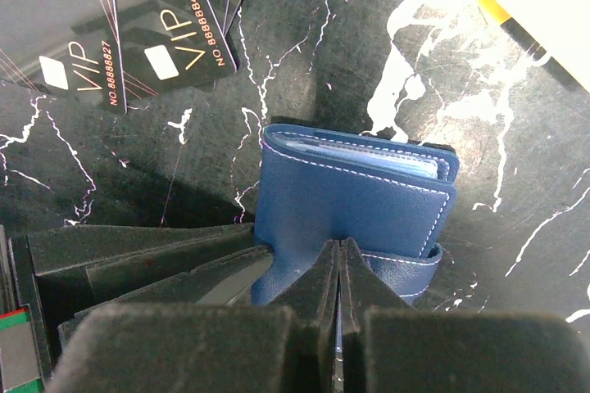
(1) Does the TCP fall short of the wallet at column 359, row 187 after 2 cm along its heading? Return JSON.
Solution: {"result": false}
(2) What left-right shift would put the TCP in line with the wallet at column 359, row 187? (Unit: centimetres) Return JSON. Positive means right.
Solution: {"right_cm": 0.8}
